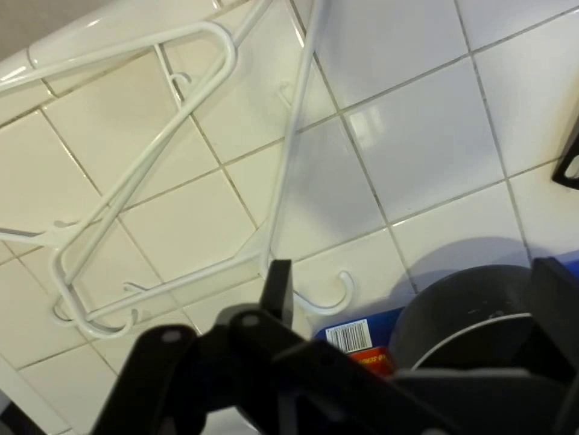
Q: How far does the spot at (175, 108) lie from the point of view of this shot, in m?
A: 0.379 m.
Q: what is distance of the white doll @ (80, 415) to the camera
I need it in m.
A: No white doll in view.
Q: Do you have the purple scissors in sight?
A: No.
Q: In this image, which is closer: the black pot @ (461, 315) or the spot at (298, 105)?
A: The black pot @ (461, 315).
